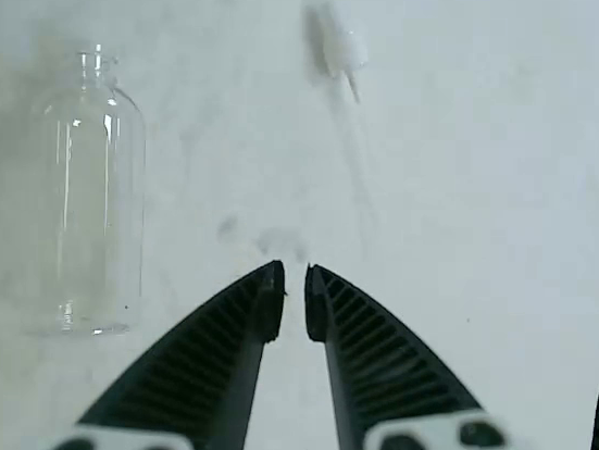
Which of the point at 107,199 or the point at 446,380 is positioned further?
the point at 107,199

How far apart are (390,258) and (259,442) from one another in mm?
126

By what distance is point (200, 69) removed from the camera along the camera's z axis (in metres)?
0.25

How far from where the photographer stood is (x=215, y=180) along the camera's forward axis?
24.9 cm

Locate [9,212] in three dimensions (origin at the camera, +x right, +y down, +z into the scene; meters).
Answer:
(-0.119, -0.005, 0.208)

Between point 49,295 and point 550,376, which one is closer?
point 49,295

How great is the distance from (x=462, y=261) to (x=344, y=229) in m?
0.10

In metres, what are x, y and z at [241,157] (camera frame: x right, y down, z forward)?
(-0.030, -0.035, 0.256)

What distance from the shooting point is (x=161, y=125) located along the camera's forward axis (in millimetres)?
239

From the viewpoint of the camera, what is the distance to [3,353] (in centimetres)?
20.4

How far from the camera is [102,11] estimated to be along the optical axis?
0.759 feet

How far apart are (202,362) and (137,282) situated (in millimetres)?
141

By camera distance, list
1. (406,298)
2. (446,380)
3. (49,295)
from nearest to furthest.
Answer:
(446,380) → (49,295) → (406,298)

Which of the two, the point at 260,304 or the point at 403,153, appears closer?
the point at 260,304

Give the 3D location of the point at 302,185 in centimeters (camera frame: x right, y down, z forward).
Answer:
(0.2, -2.2, 27.1)

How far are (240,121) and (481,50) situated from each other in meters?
0.20

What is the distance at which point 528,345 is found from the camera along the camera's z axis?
34.6 centimetres

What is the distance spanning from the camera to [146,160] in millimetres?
235

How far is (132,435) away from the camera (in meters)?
0.08

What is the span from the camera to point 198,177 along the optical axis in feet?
0.80

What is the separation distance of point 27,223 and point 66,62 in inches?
2.86

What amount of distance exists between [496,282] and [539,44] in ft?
0.63

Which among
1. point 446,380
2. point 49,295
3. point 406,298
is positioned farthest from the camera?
point 406,298
